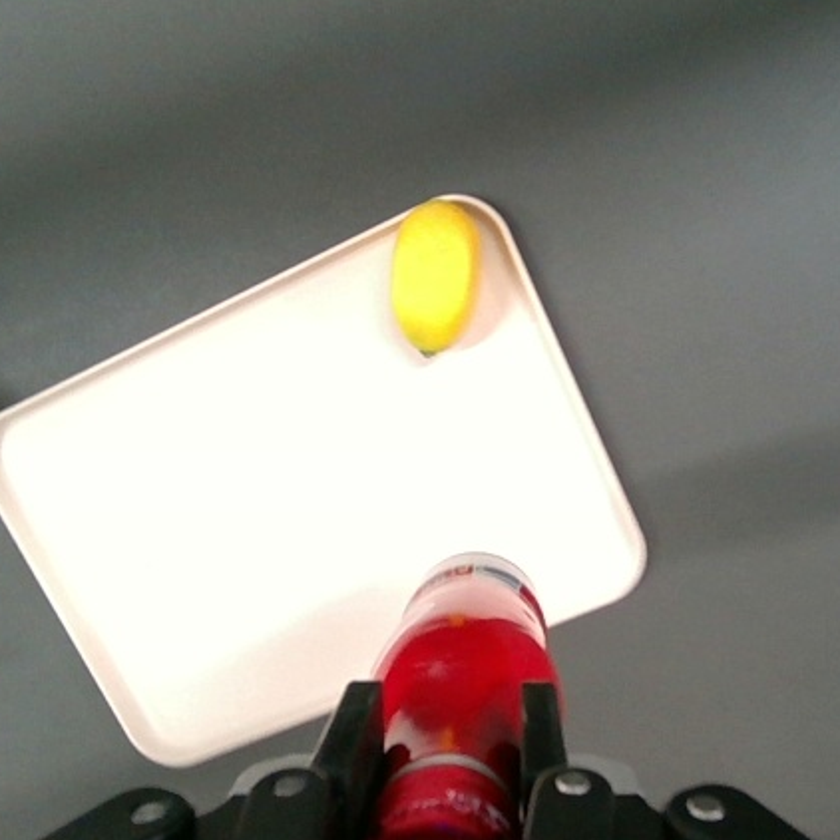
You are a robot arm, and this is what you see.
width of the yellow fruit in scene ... 4.7 centimetres.
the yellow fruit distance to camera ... 40.2 centimetres.
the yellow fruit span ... 8.3 centimetres.
